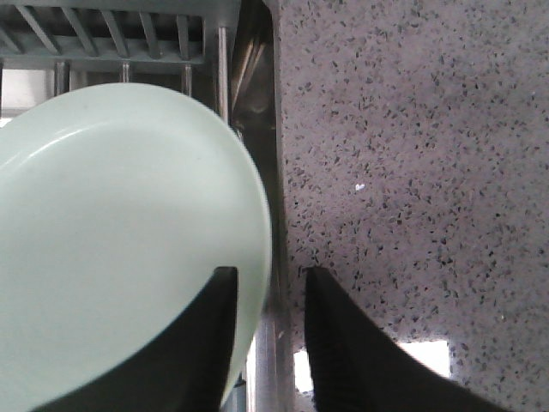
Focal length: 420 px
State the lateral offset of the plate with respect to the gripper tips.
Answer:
About 7cm left.
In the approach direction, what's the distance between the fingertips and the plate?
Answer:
That'd be 9cm.
